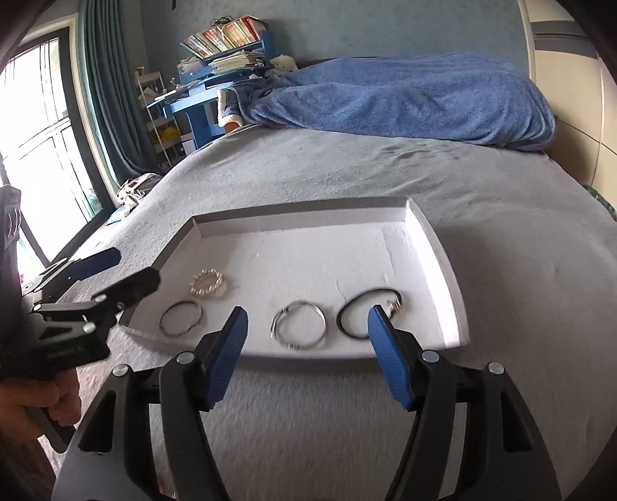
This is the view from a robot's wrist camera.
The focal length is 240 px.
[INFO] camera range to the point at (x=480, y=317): 16.5 centimetres
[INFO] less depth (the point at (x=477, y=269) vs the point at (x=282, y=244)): The point at (x=477, y=269)
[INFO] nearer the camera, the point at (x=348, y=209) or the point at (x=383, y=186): The point at (x=348, y=209)
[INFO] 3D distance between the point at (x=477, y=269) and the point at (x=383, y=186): 22.1 centimetres
